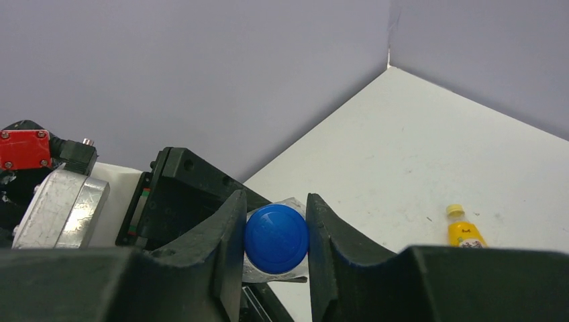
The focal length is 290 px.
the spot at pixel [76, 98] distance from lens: 17.7 in.
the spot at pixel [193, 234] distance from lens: 3.5 in.
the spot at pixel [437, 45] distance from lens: 29.7 in.
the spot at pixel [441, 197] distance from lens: 25.1 in.
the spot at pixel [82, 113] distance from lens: 18.3 in.
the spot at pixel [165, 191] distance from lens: 7.6 in.
